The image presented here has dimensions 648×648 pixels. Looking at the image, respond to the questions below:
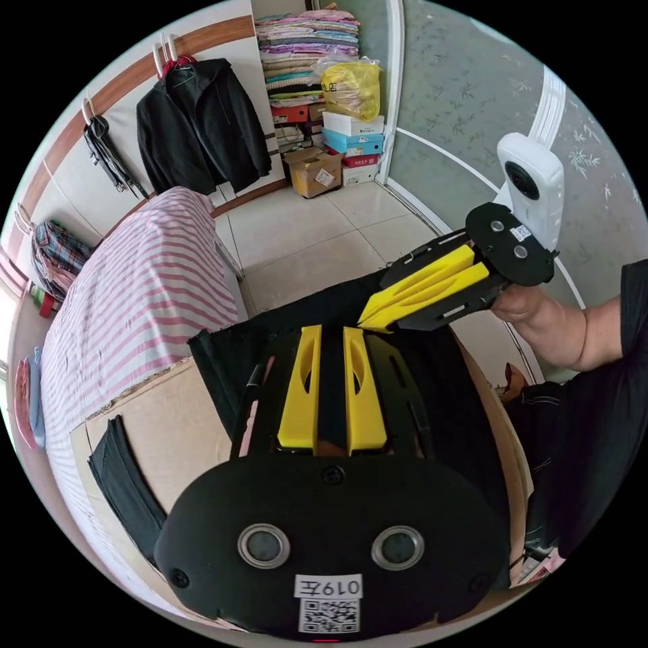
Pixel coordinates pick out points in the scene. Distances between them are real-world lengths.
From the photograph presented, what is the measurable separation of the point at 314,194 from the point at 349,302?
5.427ft

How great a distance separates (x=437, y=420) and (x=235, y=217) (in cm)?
190.9

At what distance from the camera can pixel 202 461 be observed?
7.09 inches

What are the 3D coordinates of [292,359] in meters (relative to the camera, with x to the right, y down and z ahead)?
(-0.017, 0.016, 0.095)

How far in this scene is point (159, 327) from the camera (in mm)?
276

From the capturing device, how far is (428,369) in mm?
198

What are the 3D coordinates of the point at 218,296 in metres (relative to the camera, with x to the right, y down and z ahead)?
(-0.317, -0.093, 0.498)

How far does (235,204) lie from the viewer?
1449 millimetres

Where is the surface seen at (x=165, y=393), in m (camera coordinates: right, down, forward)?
(-0.242, 0.096, 0.212)

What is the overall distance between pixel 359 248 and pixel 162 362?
1270 mm

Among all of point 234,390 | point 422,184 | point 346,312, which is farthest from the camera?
point 422,184

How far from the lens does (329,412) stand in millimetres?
193

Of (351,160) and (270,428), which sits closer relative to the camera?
(270,428)

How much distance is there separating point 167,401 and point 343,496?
0.30m

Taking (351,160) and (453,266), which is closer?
(453,266)

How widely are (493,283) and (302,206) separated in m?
1.71

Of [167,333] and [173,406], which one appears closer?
[173,406]

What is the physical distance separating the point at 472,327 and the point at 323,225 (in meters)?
1.27

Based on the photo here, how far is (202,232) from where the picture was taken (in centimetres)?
53.6

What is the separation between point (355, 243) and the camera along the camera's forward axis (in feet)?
4.12

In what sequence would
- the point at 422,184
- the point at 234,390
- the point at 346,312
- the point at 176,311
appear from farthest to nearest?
the point at 422,184 → the point at 176,311 → the point at 346,312 → the point at 234,390

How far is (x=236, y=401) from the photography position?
0.637 ft

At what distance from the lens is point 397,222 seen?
52.83 inches
